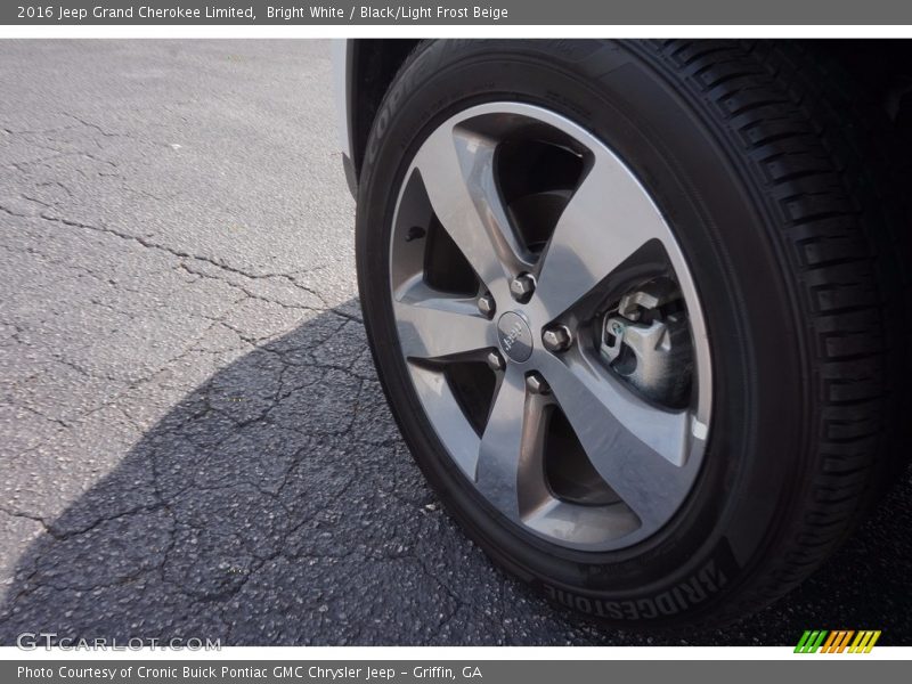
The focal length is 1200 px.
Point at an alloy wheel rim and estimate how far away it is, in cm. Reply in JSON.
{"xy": [551, 325], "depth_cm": 134.1}
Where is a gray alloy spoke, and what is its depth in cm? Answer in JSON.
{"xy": [626, 439], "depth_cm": 129.2}
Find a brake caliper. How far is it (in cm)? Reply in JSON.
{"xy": [651, 342], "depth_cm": 128.3}
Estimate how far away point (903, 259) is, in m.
1.15
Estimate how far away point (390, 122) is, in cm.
143.4
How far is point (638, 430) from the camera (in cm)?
128.0
